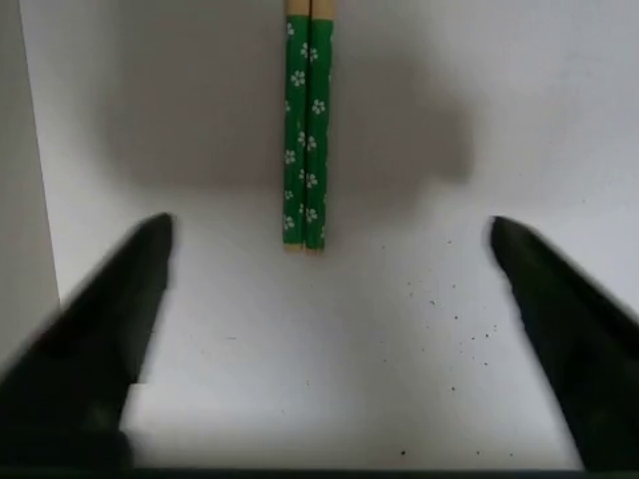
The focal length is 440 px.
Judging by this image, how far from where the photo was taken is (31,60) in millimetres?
140

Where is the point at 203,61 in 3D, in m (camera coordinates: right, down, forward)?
(-0.040, -0.061, 0.149)

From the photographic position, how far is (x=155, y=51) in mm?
146

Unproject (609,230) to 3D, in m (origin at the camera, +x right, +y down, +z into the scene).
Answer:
(0.114, -0.003, 0.175)

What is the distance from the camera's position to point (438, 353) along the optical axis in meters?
0.188

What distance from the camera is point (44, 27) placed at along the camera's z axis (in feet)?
0.451

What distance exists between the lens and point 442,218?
0.173 metres

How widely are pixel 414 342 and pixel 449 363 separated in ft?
0.060

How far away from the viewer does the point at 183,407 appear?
0.184 metres

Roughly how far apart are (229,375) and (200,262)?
5.1 cm

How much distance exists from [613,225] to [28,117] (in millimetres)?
219

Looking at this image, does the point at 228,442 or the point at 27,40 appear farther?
the point at 228,442

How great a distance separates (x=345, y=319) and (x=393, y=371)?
0.032 m

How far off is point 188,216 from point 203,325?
0.046 meters

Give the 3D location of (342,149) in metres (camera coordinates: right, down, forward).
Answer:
(0.009, -0.033, 0.162)

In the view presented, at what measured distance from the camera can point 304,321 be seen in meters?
0.181

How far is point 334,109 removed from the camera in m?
0.156

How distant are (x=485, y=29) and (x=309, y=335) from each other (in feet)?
0.428

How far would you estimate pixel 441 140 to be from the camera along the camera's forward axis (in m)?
0.162
